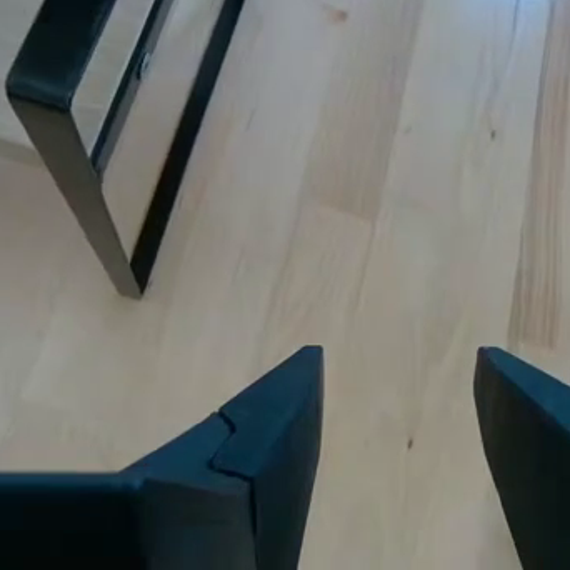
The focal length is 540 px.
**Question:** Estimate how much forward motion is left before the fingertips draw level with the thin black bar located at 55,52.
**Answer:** 0.007 meters

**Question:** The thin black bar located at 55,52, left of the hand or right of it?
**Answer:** Left

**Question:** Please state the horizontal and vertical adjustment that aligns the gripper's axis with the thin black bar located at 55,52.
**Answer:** Left: 0.062 meters, up: 0.060 meters

